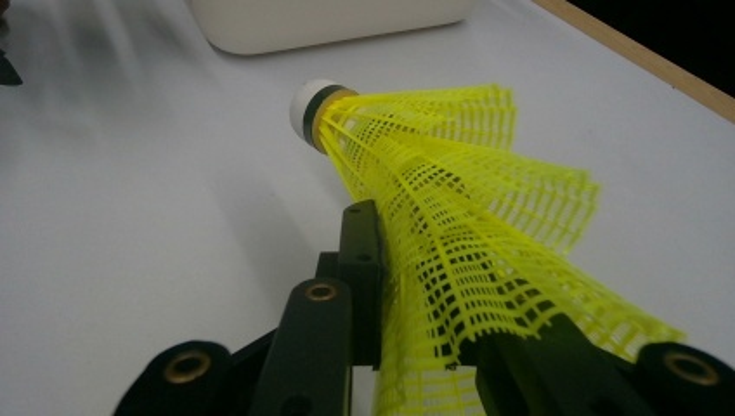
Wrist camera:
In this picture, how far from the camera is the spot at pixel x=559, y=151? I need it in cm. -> 25.5 centimetres
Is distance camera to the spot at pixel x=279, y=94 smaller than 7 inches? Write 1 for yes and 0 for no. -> 0
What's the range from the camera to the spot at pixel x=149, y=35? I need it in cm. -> 27.8 centimetres
